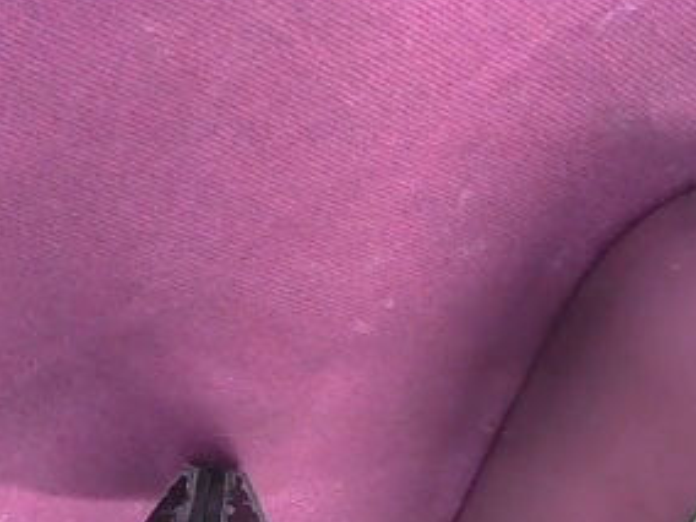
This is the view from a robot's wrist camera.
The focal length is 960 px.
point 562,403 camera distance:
0.137 m
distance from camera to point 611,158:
0.129 m
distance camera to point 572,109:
0.123 m
